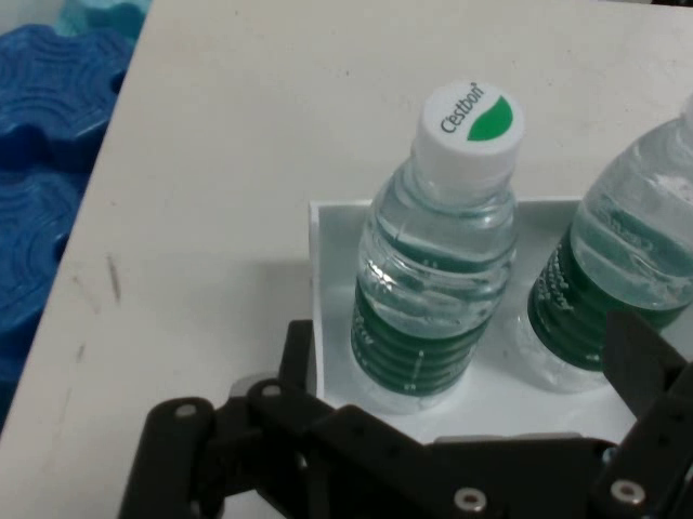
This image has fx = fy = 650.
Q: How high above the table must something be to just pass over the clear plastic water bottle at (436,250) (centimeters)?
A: 18.7 centimetres
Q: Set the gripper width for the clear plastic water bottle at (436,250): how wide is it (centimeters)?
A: 5.4 centimetres
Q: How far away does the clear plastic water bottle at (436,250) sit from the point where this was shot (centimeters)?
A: 22.1 centimetres
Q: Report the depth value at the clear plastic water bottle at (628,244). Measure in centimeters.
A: 24.8 centimetres
